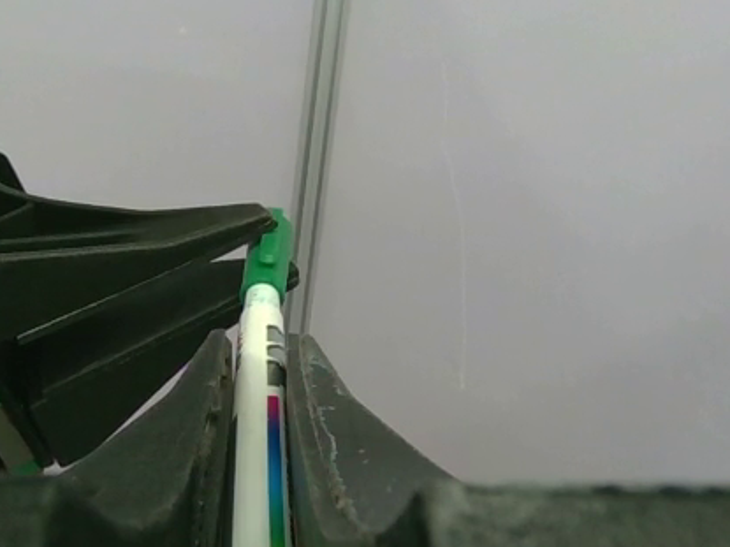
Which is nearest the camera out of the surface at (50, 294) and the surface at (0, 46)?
The surface at (50, 294)
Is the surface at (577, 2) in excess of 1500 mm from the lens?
No
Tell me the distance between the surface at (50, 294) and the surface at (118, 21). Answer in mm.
622 mm
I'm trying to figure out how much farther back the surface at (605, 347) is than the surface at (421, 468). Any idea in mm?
697 mm
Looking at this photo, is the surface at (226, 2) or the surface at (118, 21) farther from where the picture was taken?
The surface at (226, 2)
